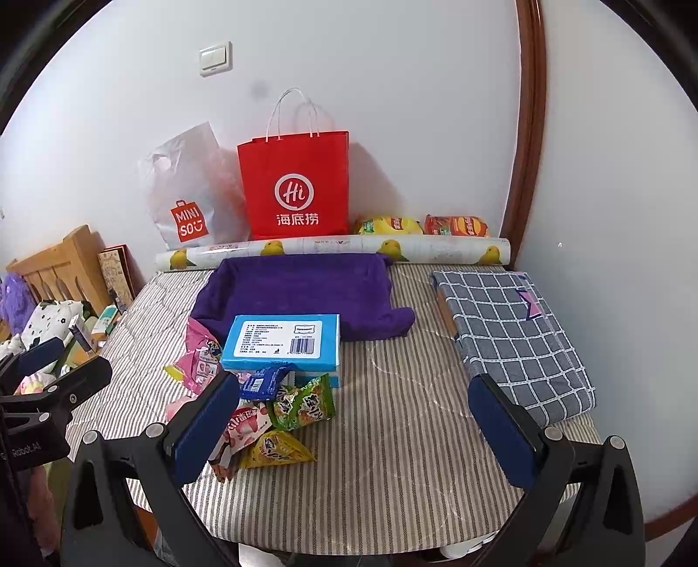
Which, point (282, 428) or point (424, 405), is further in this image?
point (424, 405)

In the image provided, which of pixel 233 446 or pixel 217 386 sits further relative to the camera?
pixel 233 446

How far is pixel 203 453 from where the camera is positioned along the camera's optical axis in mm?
69

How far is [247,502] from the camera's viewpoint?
217 mm

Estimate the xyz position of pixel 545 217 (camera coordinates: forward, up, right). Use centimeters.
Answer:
(54.6, 20.6, 49.4)

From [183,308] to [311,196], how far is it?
355 mm

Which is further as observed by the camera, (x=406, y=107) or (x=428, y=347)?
(x=406, y=107)

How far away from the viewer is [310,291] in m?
0.506

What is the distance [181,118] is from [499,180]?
34.53 inches

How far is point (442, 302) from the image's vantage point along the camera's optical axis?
473mm

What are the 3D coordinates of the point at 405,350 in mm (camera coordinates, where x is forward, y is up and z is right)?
(402, -83, 78)

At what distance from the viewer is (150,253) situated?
71.2cm

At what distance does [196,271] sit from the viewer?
0.572 metres

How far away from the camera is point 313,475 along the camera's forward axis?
0.253 m

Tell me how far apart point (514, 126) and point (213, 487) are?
95.0 centimetres

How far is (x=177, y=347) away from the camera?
39.1cm

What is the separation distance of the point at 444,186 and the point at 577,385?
1.845 ft

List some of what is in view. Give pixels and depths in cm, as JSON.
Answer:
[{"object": "folded checked cloth", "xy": [511, 336], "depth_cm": 38.8}]
